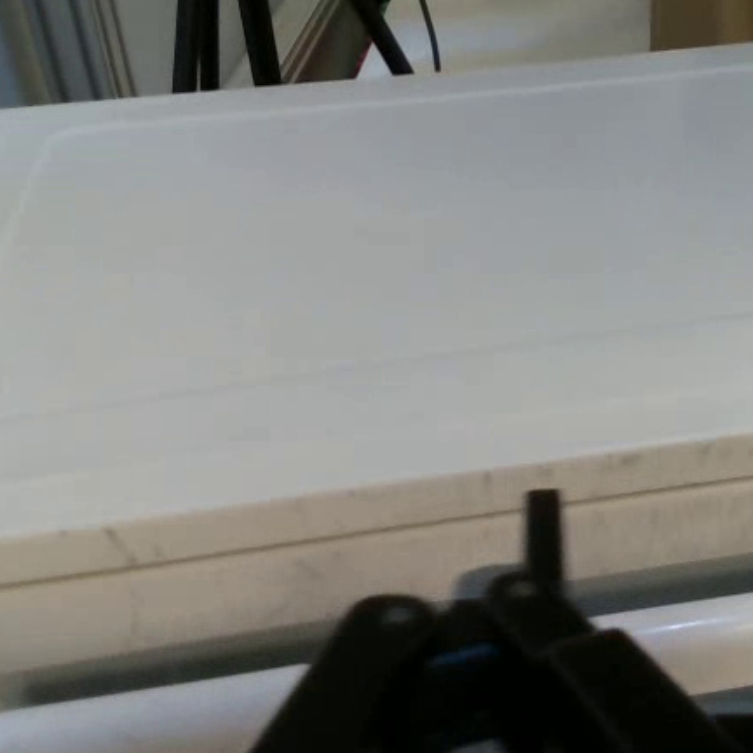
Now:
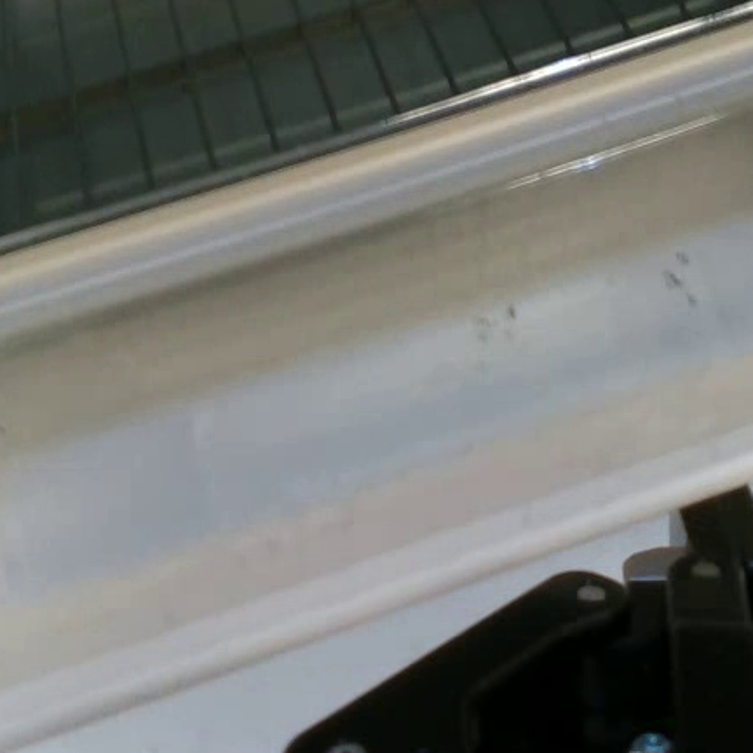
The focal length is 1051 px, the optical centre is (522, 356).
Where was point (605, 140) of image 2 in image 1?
out of view
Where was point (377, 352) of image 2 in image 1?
out of view
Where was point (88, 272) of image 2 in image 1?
out of view
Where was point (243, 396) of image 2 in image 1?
out of view
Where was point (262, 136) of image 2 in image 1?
out of view
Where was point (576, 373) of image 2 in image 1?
out of view
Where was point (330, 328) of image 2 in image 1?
out of view
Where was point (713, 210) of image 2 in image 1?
out of view
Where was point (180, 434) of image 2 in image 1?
out of view
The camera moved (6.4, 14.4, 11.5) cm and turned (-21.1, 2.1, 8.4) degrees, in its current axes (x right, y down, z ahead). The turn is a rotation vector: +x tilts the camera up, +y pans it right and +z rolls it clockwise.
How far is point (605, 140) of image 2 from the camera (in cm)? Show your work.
In image 1: out of view, so can't triangulate
Estimated depth ≈ 39.7 cm
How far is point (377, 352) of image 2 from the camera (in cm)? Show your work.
In image 1: out of view, so can't triangulate
Estimated depth ≈ 37.7 cm
